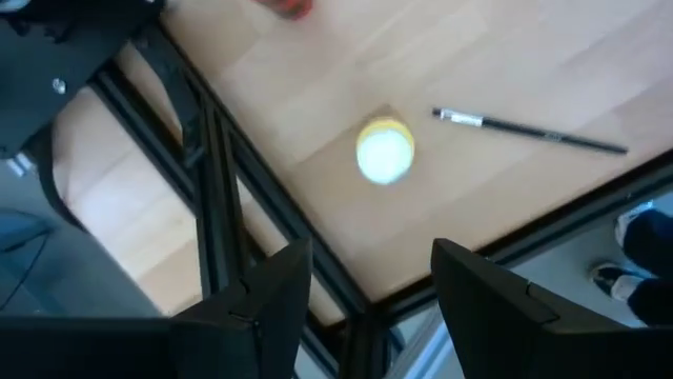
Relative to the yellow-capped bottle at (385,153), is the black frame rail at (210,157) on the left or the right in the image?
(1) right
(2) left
(2) left
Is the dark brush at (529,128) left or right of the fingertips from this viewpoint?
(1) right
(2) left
(1) right
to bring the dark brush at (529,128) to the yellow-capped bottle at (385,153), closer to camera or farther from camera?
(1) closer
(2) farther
(1) closer
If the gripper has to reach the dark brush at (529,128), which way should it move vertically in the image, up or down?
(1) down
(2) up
(2) up
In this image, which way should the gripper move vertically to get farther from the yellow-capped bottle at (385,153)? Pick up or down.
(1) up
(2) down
(2) down
